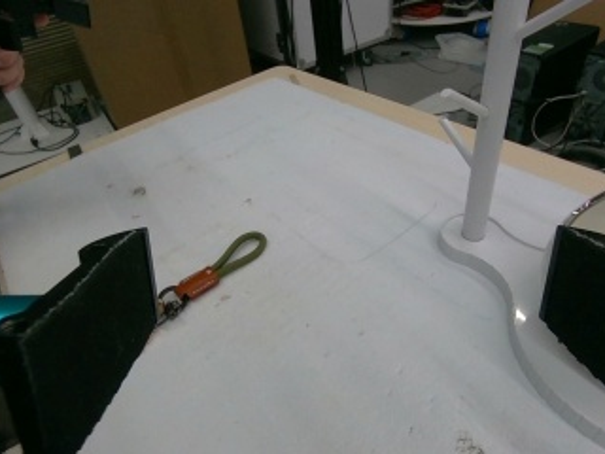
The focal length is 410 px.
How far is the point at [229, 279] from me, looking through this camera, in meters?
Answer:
Approximately 0.389 meters.
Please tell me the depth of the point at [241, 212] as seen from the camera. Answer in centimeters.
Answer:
Approximately 46.5 centimeters.
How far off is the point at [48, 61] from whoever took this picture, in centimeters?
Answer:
Approximately 222.1 centimeters.
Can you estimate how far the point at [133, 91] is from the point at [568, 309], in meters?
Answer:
Approximately 2.091 meters.
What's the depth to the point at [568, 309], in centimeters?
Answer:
Approximately 7.9 centimeters.
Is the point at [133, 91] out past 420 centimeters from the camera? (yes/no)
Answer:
No.
